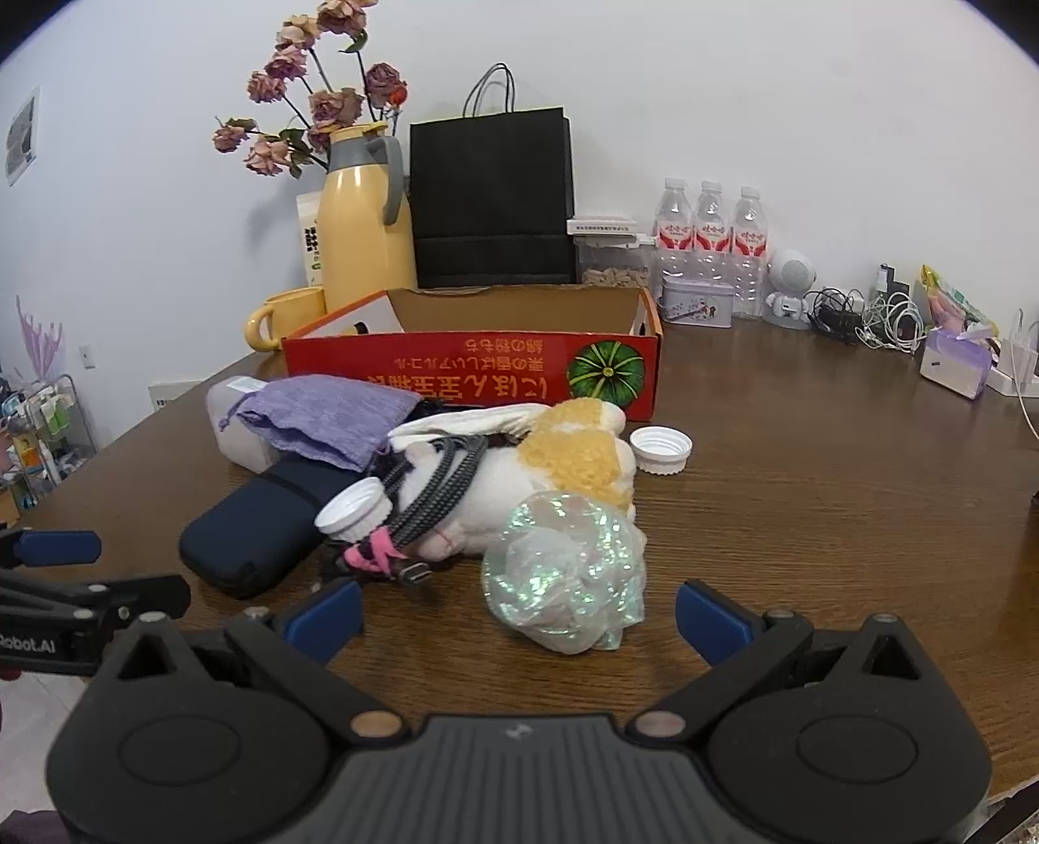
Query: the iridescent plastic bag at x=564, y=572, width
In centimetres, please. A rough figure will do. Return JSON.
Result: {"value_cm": 6}
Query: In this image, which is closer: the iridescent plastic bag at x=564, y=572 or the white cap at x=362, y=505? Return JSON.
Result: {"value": "iridescent plastic bag"}
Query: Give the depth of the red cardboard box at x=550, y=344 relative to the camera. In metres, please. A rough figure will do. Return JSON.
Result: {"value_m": 0.35}
